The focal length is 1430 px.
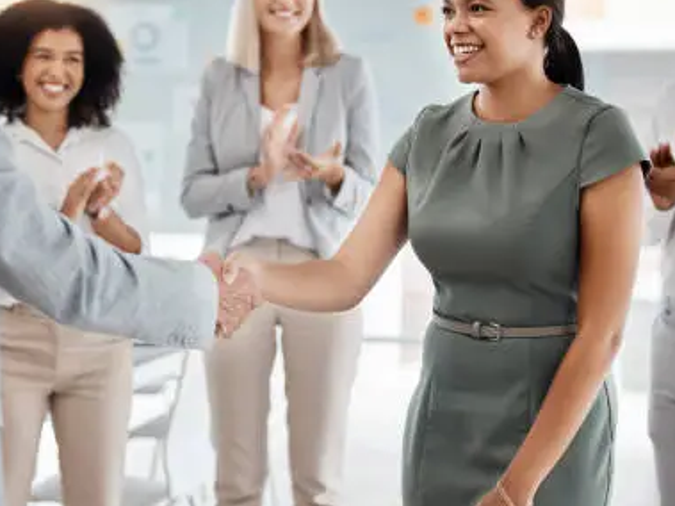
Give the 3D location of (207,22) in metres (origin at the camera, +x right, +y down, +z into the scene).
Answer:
(-0.60, -1.07, 6.61)

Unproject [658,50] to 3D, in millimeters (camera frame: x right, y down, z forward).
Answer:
(1795, -1133, 8115)

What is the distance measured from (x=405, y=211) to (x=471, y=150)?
22cm

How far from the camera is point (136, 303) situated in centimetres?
206

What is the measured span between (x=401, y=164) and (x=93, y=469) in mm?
1303

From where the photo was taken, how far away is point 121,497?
376 centimetres

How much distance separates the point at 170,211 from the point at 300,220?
10.2ft

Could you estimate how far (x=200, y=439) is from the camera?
4.06 m

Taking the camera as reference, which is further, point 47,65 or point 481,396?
point 47,65

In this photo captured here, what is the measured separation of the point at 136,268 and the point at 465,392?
0.53 m

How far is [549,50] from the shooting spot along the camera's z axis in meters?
2.24

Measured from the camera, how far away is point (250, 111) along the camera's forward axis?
369 cm

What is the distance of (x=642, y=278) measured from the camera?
8197mm

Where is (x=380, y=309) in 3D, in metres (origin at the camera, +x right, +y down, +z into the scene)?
(0.25, 0.33, 8.43)

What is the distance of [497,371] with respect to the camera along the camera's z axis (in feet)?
7.00

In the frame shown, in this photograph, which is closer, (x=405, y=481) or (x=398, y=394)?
(x=405, y=481)

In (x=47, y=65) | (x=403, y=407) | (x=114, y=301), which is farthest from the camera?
(x=403, y=407)

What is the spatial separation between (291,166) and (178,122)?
314 centimetres

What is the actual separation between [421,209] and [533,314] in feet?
0.79

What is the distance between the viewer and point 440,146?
2.25m

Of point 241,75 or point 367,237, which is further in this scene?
point 241,75

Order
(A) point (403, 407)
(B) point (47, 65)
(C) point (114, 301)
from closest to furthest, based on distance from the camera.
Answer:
1. (C) point (114, 301)
2. (B) point (47, 65)
3. (A) point (403, 407)

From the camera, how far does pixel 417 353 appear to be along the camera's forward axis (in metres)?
9.08
